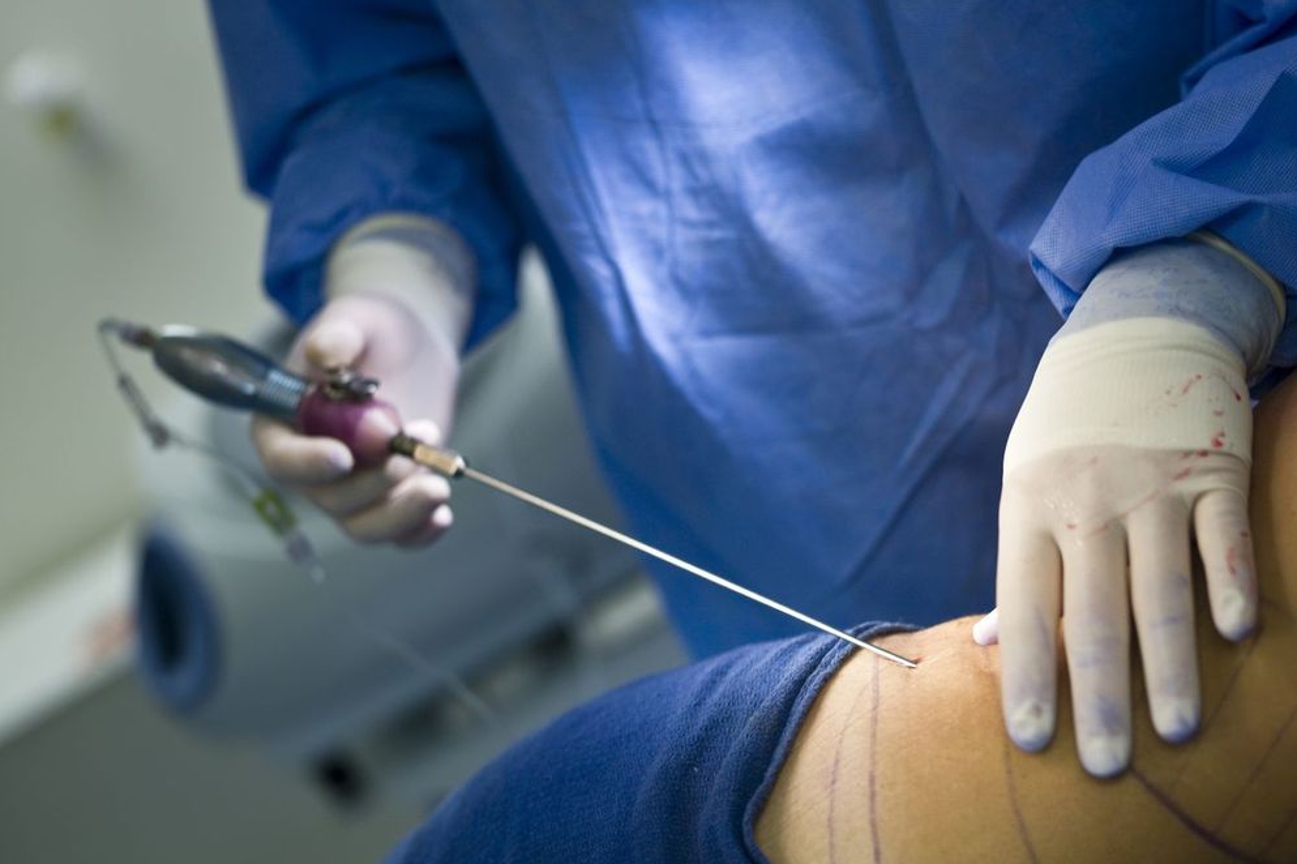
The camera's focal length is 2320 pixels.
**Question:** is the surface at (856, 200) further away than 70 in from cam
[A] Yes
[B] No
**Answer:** [B] No

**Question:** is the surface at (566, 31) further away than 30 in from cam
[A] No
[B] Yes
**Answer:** [B] Yes

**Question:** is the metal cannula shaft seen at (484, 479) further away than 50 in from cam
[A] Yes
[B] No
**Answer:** [B] No

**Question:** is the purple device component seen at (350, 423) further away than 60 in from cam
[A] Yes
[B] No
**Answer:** [B] No

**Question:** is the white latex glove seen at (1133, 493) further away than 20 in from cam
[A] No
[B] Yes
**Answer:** [B] Yes

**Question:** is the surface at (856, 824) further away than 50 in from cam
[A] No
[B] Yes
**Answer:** [A] No

